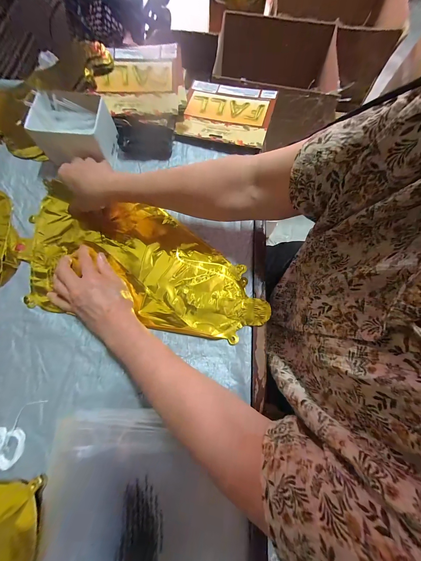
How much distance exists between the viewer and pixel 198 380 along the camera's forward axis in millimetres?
271

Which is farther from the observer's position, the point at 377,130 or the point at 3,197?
the point at 3,197

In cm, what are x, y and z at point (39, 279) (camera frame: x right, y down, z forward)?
(-29.6, -0.1, 37.0)

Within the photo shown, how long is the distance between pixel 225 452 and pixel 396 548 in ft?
0.415

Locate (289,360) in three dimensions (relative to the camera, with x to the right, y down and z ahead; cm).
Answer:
(11.3, 11.5, 30.8)

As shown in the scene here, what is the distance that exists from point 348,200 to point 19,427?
0.514 m

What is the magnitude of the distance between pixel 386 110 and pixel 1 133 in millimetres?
667

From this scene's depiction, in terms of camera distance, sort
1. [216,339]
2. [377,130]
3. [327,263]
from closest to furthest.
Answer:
1. [377,130]
2. [327,263]
3. [216,339]

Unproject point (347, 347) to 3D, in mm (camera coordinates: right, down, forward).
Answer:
(135, 66, 210)

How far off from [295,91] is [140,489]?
1.099 metres

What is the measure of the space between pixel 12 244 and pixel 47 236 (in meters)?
0.061

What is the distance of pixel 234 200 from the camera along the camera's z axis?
0.959 ft

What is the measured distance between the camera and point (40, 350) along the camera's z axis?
1.117 feet

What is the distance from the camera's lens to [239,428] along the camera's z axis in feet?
0.733

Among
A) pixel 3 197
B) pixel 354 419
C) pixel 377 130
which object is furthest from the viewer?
pixel 3 197

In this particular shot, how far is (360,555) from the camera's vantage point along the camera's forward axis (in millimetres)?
127

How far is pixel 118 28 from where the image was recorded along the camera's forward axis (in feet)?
2.637

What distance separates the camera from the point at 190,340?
13.46 inches

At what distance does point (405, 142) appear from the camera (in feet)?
0.548

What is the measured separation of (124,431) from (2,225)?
421 millimetres

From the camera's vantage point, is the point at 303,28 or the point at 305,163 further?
the point at 303,28

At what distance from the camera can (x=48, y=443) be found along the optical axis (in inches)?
11.65

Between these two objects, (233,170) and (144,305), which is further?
(144,305)
